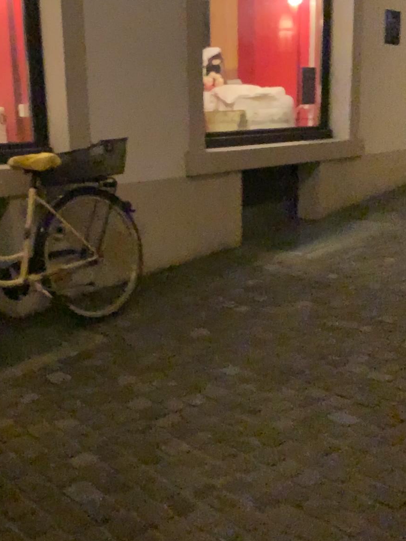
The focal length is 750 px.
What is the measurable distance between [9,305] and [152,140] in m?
1.45

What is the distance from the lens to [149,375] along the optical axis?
324cm

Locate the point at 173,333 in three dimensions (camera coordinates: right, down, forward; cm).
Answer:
(-14, 31, 372)

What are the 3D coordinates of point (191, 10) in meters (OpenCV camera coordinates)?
(-0.08, -1.63, 4.81)

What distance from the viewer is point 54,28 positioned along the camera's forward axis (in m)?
4.07

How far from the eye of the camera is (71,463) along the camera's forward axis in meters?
2.56

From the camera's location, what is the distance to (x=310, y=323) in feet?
12.5

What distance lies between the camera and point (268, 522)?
222cm

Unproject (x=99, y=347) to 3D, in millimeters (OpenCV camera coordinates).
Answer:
(-493, 371, 3570)

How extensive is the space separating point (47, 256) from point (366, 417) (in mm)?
1956

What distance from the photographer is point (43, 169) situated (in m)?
3.91

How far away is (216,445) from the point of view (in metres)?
2.66

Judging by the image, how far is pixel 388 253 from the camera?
5.03 m

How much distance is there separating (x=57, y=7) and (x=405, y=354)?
2538 millimetres

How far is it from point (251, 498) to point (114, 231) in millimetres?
2408

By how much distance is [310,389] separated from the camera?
3.08 meters
